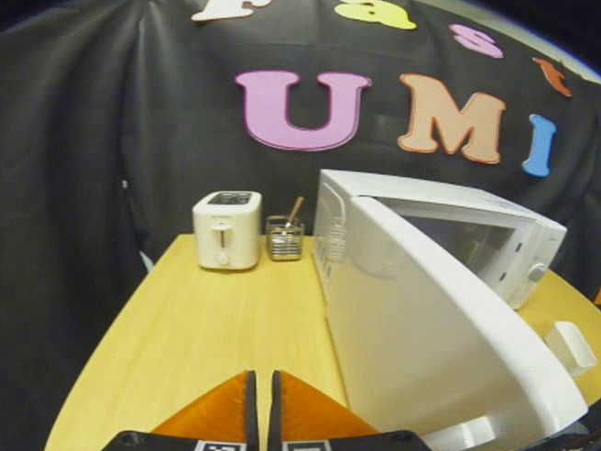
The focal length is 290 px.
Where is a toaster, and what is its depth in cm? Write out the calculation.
Pixel: (227, 229)
Edges: (193, 231), (259, 231)
Size in the image = 259 - 193 = 66 px
Actual size ≈ 12.9 cm
Distance = focal length × actual size / size in the image = 290 × 12.9 / 66 = 56.7 cm
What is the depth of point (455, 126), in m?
0.563
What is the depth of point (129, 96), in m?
0.577
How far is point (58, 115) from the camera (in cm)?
42.0
